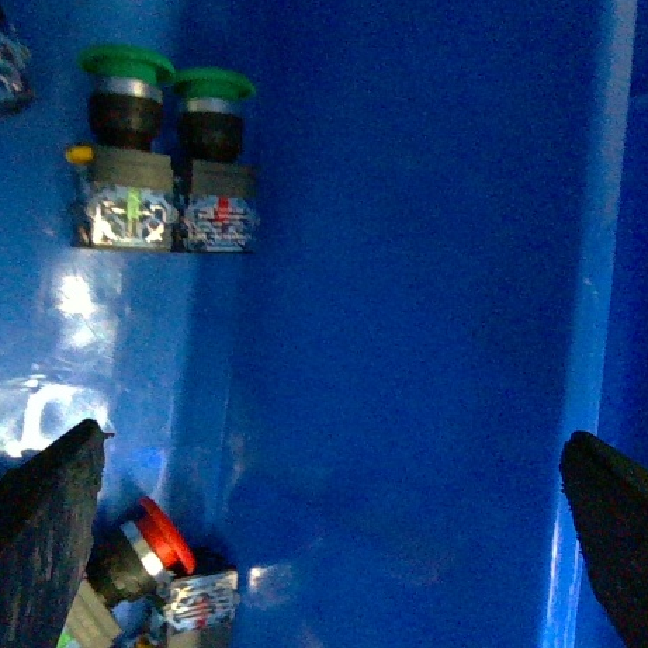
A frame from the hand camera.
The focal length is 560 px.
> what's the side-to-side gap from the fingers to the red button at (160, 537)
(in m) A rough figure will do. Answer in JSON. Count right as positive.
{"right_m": -0.06}
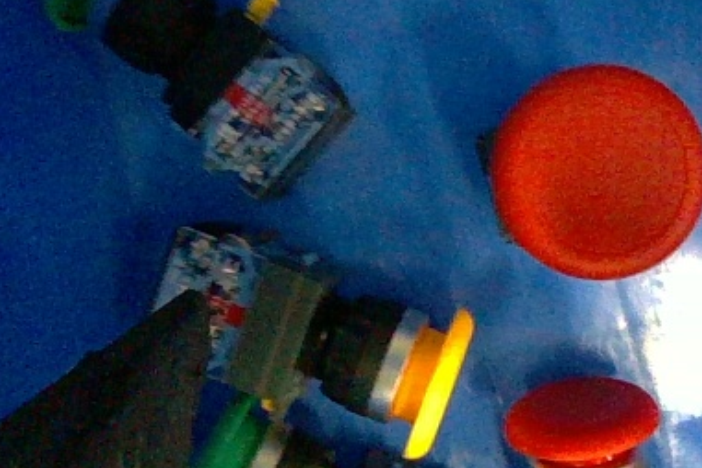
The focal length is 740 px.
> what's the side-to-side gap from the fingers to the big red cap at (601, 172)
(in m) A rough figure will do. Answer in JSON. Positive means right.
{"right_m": 0.02}
